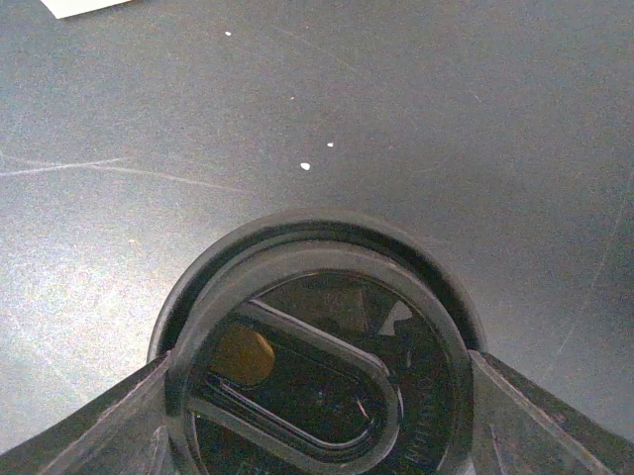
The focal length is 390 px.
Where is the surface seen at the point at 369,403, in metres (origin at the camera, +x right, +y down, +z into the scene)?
(0.013, 0.038, 0.090)

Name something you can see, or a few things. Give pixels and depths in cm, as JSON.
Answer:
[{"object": "black lid", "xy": [317, 366], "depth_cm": 8.9}]

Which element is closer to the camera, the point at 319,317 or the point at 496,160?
the point at 319,317

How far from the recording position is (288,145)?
0.672 ft

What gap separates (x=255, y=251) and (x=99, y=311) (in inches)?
5.80

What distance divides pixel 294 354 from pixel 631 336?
23.2cm

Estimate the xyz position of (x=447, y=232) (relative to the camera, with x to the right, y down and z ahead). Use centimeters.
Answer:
(7.4, -0.4, 21.2)

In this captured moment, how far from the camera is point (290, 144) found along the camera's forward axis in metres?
0.205

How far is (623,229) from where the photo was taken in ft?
0.717

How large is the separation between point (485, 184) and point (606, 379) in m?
0.134

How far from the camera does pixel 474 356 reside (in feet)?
0.302

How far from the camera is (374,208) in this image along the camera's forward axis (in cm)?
20.9

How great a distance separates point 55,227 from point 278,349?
0.170m

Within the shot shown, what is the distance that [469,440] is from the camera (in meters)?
0.092

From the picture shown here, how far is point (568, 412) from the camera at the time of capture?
0.064m

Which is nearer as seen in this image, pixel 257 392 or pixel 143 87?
pixel 257 392

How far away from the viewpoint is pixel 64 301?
200 mm
